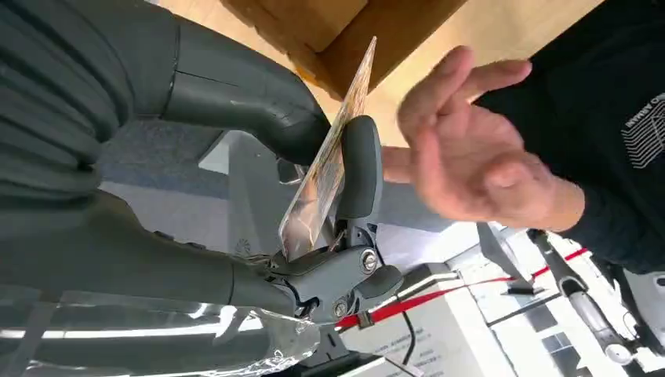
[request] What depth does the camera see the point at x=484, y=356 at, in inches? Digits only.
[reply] 177
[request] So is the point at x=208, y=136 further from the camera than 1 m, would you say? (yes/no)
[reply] Yes.
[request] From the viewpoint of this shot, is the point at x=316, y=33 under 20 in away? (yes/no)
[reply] Yes.
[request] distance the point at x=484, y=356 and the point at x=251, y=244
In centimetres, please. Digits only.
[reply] 446
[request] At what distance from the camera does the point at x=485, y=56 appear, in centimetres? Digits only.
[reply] 47
